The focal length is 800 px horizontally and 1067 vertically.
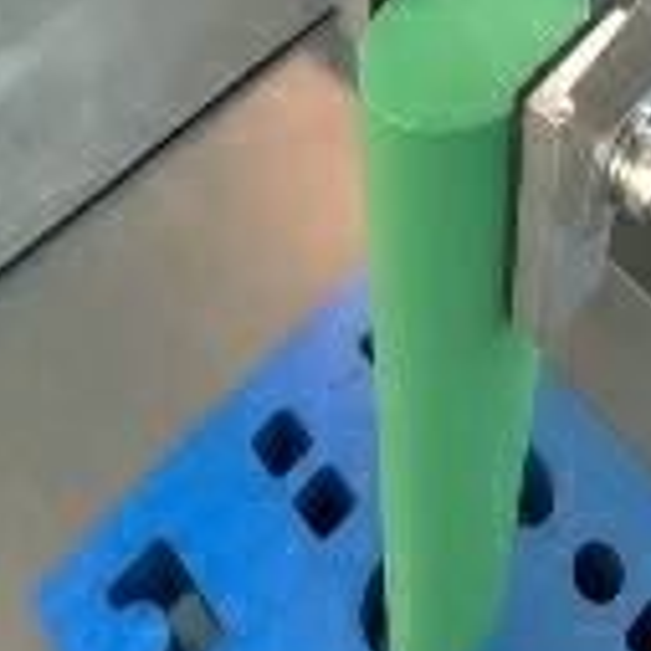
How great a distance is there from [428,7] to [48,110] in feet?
1.570

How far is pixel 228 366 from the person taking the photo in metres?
0.464

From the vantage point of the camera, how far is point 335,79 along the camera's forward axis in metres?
0.558

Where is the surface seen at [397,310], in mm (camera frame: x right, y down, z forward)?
(12, -2, 135)

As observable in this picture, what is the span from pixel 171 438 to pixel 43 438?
0.071 metres

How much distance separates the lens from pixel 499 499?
0.545 feet

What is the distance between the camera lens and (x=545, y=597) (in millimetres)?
328

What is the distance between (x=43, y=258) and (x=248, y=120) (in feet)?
0.473

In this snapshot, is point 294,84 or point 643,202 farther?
point 294,84

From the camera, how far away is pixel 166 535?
36.6 cm

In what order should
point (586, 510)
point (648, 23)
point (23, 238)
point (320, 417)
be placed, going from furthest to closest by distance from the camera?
point (23, 238) → point (320, 417) → point (586, 510) → point (648, 23)

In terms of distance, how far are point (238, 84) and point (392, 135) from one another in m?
0.469

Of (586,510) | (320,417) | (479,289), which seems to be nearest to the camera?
(479,289)

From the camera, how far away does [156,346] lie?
477 millimetres

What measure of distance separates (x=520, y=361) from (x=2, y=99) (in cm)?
50.0

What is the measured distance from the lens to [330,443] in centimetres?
37.6

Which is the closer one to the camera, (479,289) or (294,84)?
(479,289)

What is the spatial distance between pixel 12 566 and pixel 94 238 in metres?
0.163

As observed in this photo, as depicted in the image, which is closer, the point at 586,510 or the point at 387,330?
the point at 387,330

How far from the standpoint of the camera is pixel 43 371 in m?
0.479

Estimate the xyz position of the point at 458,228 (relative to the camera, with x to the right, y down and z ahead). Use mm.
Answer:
(20, -11, 119)

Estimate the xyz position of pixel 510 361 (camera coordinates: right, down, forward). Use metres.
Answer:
(0.033, 0.005, 0.140)

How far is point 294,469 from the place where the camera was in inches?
14.68
